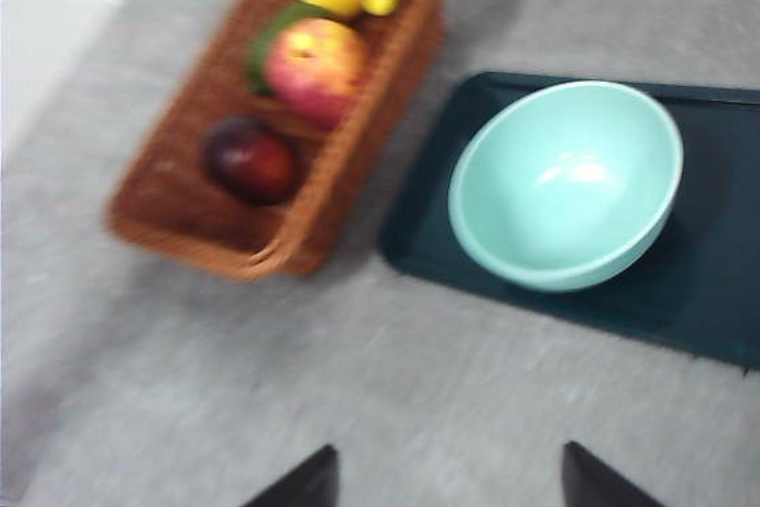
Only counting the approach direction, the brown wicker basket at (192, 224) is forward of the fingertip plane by 0.389 metres.
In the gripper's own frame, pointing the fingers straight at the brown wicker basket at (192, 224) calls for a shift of 0.206 metres left and 0.038 metres down.
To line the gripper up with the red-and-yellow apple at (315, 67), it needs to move 0.091 metres left.
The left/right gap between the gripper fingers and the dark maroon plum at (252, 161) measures 0.136 metres left.
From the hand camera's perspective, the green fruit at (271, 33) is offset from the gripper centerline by 0.103 metres up.
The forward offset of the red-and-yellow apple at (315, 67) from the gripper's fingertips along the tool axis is 0.355 metres.
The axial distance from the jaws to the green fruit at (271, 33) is 0.406 metres.
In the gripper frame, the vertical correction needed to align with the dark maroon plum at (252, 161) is 0.018 metres up.
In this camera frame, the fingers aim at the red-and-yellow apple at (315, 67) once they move up.
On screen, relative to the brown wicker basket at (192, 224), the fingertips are lower.
